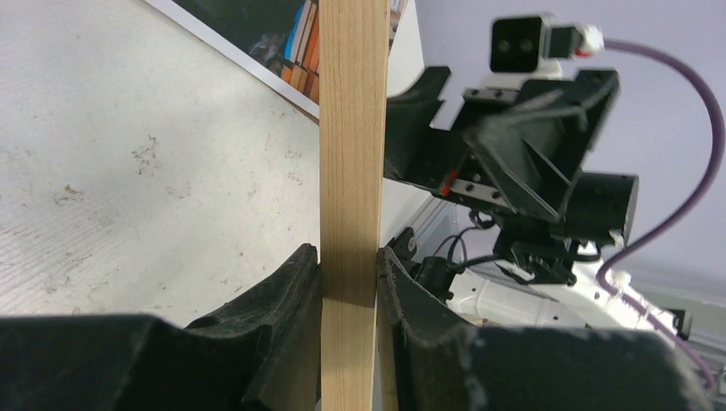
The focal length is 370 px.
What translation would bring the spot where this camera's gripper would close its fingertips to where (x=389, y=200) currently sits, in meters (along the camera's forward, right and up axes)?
(0.538, 0.059, 0.034)

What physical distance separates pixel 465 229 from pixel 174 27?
0.770 meters

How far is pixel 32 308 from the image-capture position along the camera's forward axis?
0.301m

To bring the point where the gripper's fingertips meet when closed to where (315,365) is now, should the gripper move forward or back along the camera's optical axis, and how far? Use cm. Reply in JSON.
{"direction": "back", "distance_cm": 2.5}

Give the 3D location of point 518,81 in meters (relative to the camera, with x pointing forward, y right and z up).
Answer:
(0.284, 0.121, 0.099)

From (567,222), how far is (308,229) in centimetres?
34.6

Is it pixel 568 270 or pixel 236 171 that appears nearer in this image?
pixel 568 270

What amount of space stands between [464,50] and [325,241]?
666 mm

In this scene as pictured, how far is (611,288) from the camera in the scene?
1.265 ft

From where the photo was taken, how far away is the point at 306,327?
103 millimetres

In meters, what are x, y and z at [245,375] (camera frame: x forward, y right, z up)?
(0.055, -0.017, -0.025)

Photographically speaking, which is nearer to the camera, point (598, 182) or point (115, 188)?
point (598, 182)

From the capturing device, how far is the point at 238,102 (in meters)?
0.411

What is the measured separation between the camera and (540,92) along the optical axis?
0.798ft

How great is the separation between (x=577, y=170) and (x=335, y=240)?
159 mm

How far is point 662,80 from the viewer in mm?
551

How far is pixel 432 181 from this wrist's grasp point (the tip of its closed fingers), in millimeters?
139

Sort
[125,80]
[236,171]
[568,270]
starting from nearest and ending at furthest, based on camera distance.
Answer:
[125,80] < [568,270] < [236,171]

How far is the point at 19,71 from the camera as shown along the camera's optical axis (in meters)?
0.269

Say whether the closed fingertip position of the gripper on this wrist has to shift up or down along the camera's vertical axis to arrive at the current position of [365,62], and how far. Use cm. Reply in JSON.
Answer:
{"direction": "up", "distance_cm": 6.2}

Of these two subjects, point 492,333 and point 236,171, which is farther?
point 236,171

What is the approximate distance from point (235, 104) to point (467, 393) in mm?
427

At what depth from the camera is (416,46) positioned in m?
0.661

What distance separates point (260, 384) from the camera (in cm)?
6.2

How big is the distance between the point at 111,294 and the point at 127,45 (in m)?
0.227

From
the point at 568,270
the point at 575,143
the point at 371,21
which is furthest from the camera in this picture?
the point at 568,270

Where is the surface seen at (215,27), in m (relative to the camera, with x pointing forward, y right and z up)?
(0.372, -0.147, 0.185)
